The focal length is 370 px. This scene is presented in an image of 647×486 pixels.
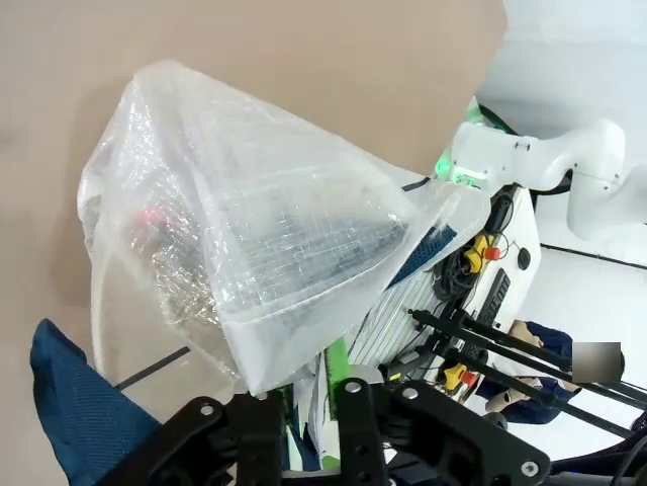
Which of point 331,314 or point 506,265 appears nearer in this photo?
point 331,314

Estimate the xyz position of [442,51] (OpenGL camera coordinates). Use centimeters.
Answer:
(16.4, 27.1, -43.7)

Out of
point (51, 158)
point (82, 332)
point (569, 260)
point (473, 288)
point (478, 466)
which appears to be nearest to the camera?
point (478, 466)

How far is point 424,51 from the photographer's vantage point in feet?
1.35

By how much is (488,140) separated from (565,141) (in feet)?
0.60

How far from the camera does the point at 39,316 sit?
22.9 cm

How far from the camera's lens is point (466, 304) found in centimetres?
84.3

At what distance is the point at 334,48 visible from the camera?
324 mm

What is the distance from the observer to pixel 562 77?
1.12 meters

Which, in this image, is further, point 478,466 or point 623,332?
point 623,332

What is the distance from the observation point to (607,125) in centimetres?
58.6

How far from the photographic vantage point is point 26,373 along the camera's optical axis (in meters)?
0.23

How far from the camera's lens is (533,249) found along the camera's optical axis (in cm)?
108.8

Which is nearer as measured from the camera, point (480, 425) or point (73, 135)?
point (480, 425)

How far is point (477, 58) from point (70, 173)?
1.903 feet

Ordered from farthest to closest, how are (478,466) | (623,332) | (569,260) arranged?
(569,260), (623,332), (478,466)

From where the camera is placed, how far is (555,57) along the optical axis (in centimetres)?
106.7

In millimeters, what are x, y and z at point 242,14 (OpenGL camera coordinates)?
(-67, 191, -254)

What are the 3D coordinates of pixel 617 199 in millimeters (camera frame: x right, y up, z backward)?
(606, 98, -576)

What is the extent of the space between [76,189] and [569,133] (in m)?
0.86

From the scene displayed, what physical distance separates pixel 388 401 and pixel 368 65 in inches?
13.97

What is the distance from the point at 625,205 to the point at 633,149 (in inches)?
39.35

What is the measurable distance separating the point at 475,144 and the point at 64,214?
2.606 feet
